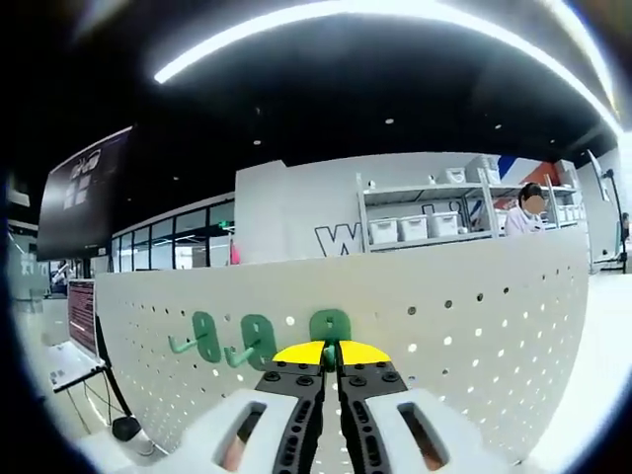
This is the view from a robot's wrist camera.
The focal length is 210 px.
For this image, determine the depth of the plate at (474, 326). Report lengths in feet. Number only.
0.4

For this image, determine the depth of the spot at pixel (302, 240). Report lengths in feet. Number only.
8.8

For this image, determine the depth of the spot at pixel (305, 297). Report lengths in feet. Number only.
0.4

